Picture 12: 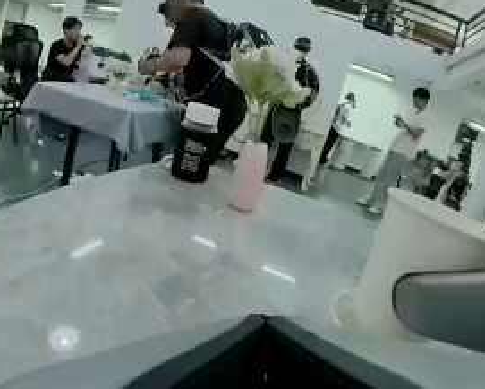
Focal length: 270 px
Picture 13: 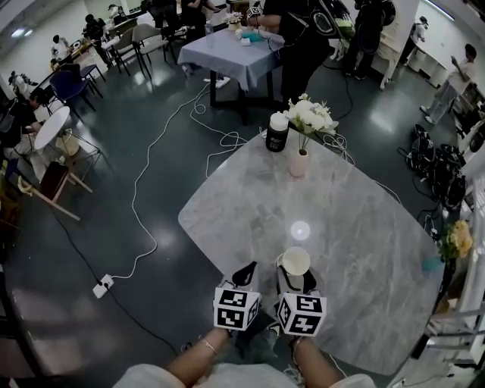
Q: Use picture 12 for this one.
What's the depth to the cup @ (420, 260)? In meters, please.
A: 0.11 meters.
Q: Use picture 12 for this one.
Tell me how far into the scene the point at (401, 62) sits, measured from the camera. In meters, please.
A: 4.10 meters.
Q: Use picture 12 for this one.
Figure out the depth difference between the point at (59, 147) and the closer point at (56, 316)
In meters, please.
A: 2.28 meters.
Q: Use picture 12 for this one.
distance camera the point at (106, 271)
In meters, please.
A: 0.26 meters.
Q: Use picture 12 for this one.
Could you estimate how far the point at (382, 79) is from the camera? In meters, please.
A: 4.90 meters.
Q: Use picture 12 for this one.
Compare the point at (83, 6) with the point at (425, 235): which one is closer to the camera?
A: The point at (425, 235).
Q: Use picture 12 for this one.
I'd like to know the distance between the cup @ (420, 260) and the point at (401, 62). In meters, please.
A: 5.44 meters.
